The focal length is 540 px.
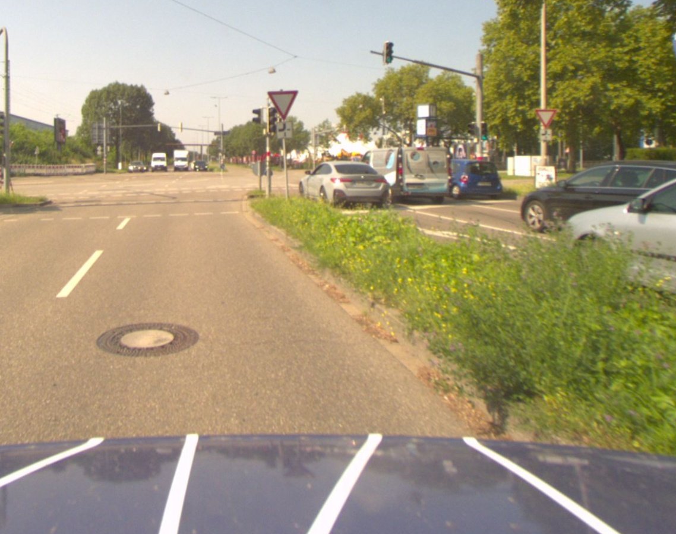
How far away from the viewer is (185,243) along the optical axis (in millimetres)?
10023

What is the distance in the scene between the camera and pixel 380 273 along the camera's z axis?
543cm

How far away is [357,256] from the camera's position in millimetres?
7333

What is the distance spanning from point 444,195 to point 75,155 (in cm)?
5757

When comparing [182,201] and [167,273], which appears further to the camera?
[182,201]

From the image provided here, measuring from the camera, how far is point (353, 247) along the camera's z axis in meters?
7.46

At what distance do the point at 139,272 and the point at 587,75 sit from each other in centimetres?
4387

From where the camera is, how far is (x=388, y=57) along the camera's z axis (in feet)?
69.4

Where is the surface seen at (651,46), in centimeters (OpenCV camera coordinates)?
(2220, -1665, 4521)

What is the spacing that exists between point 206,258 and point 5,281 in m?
3.08

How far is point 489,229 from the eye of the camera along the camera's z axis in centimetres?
1366

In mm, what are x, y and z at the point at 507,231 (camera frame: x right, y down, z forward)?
(3511, -880, 13559)

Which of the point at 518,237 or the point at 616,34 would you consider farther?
the point at 616,34

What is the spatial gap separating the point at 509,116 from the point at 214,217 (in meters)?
41.9

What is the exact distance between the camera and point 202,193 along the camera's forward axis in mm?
22797

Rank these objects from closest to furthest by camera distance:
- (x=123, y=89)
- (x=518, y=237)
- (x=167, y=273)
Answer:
(x=167, y=273) → (x=518, y=237) → (x=123, y=89)

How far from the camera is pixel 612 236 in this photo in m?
6.56

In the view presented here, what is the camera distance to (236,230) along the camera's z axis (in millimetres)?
11893

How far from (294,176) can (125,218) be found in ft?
88.9

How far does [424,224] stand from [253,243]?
5489 millimetres

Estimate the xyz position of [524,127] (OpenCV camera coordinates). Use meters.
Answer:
(14.19, -11.46, 47.71)

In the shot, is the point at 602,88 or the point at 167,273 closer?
the point at 167,273

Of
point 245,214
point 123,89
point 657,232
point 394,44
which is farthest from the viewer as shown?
point 123,89
